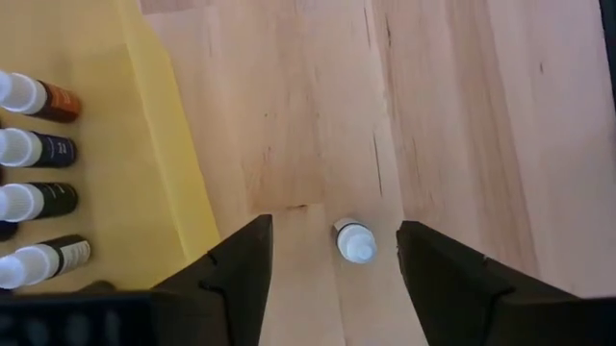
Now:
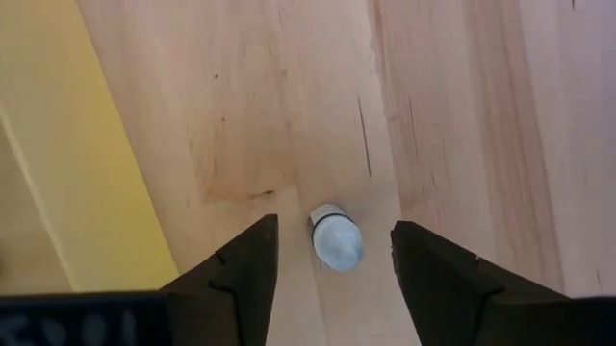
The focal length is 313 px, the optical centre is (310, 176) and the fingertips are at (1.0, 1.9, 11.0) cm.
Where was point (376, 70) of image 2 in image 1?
[388, 113]
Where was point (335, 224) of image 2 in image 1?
[355, 229]
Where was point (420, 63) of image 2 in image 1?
[421, 109]
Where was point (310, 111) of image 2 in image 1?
[336, 143]
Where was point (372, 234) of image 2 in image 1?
[382, 242]
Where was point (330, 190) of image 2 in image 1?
[350, 205]
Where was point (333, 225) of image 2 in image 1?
[354, 230]
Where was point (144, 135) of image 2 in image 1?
[210, 159]
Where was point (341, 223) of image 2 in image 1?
[358, 230]
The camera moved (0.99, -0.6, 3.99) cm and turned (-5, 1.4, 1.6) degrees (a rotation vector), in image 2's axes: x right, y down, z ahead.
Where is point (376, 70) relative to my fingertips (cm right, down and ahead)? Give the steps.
Same point in image 1: (388, 113)
Lens distortion: small, but the point shifts too little to triangulate reliably
Depth by eye ≈ 14.2 cm
Right of the camera = (x − centre x) × depth ÷ focal length = (376 − 310) × 14.2 ÷ 313 = 3.0 cm
Down from the camera = (y − centre y) × depth ÷ focal length = (70 − 176) × 14.2 ÷ 313 = -4.8 cm
Offset = (right, down, depth) − fingertips = (3.0, -4.8, 14.2) − (1.0, 1.9, 11.0) = (2.0, -6.7, 3.2) cm
Would closing now pinch that exact spot? no
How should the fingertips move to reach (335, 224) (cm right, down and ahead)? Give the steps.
Same point in image 1: (355, 229)
Lens distortion: small
With the camera's turn undone = (355, 229) rotated by (5, -1.4, -1.6) degrees = (348, 200)
Disparity in y = 200 − 224 = -24 px
Pixels from centre = 200 − 176 = 24 px
Depth = (focal length × move down − pixels from centre × move ahead) ÷ disparity = (313 × (-0.6) − 24 × 3.99) ÷ (-24) = (-187.8 − 95.76) ÷ (-24) = -283.56 ÷ (-24) = 11.8 cm
Right of the camera = (x − centre x) × depth ÷ focal length = (335 − 310) × 11.8 ÷ 313 = 0.9 cm
Down from the camera = (y − centre y) × depth ÷ focal length = (224 − 176) × 11.8 ÷ 313 = 1.8 cm
Offset = (right, down, depth) − fingertips = (0.9, 1.8, 11.8) − (1.0, 1.9, 11.0) = (-0.1, -0.1, 0.8) cm
Would closing now pinch that exact spot? maybe
